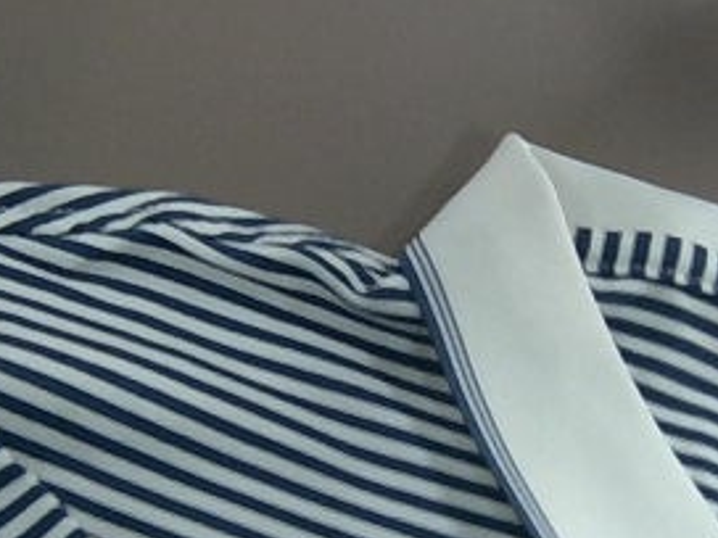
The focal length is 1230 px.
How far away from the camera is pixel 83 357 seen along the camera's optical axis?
236 millimetres

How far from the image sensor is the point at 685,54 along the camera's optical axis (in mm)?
318

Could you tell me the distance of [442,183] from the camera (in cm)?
28.3

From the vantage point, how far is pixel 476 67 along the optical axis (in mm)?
301

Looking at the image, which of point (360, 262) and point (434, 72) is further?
point (434, 72)

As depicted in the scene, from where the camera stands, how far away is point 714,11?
328 mm

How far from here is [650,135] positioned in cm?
30.4

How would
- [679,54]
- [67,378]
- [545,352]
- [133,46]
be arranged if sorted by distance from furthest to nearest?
[679,54] → [133,46] → [545,352] → [67,378]

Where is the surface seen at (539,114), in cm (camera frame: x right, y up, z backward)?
(4.3, 3.7, -29.9)

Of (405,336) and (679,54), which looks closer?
(405,336)

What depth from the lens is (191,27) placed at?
11.29 inches

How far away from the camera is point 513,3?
1.027 feet

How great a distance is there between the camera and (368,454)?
24.5cm

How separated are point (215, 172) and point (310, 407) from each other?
0.058m

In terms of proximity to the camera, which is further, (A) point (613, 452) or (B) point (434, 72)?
(B) point (434, 72)

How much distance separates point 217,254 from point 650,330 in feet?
0.318

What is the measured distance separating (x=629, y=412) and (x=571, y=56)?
9.8cm

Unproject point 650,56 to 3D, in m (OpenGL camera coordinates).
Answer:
(0.074, 0.054, -0.315)

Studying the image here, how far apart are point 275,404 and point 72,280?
48 millimetres

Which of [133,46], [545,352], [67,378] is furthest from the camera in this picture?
[133,46]

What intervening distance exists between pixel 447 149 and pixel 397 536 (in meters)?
0.095

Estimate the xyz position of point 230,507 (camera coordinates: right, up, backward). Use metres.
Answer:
(-0.024, -0.046, -0.232)

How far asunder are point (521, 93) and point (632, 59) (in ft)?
0.112
